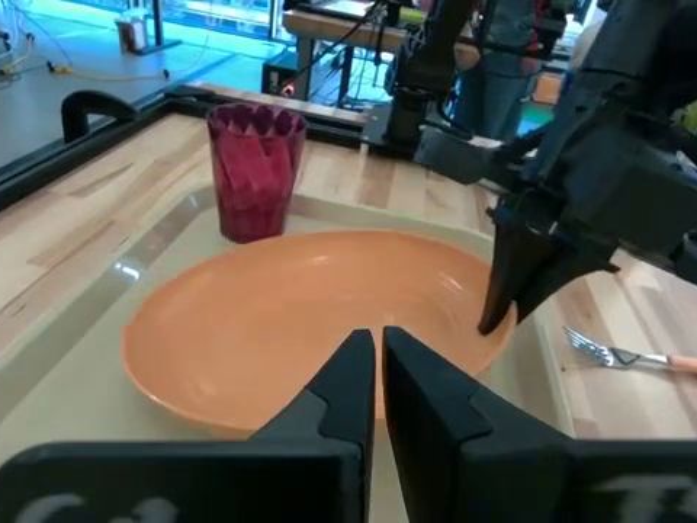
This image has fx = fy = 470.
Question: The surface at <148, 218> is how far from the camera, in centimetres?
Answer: Close to 46.8 cm.

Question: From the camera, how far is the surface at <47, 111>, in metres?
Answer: Somewhere near 2.944 m.

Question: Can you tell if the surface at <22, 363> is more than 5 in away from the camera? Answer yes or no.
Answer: yes

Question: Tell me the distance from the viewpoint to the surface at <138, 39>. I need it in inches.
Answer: The depth is 154.8 in.

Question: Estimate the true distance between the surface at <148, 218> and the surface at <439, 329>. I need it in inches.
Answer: Close to 12.2 in.

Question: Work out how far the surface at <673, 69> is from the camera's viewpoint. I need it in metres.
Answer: Roughly 0.233 m from the viewpoint.

